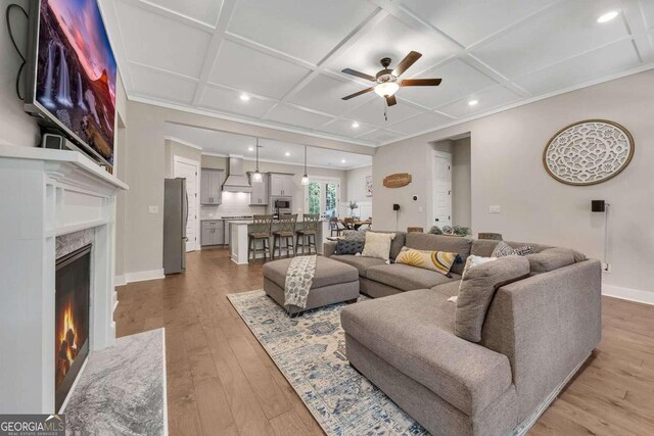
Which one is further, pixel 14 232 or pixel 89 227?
pixel 89 227

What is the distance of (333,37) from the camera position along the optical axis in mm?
2559

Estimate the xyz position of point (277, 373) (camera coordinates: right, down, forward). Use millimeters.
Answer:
(-355, 1114, 1840)

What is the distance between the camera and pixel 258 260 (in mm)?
5664

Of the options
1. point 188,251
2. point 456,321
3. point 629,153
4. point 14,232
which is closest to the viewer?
point 14,232

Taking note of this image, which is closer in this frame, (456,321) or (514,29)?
(456,321)

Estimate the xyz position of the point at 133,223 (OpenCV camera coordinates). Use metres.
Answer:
(-2.97, 0.08, 3.93)

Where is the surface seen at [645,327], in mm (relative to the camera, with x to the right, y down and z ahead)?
(3121, 1072, 2516)

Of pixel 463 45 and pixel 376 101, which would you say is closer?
pixel 463 45

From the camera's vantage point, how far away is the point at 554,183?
3814 mm

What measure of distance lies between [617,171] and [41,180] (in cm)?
527

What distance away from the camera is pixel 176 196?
176 inches

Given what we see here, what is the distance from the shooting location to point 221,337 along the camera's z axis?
7.70 feet

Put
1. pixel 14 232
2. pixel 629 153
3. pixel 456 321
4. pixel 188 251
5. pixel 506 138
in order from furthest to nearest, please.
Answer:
pixel 188 251
pixel 506 138
pixel 629 153
pixel 456 321
pixel 14 232

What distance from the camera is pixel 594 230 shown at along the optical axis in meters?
3.49

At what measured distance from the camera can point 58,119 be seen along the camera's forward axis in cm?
116

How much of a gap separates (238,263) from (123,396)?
3823mm

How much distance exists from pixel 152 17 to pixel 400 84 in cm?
250

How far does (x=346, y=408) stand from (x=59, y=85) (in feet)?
7.20

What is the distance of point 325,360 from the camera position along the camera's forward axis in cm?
196

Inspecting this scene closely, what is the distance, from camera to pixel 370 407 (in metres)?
1.50

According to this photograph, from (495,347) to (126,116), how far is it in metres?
5.04

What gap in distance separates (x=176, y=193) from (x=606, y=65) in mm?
6324
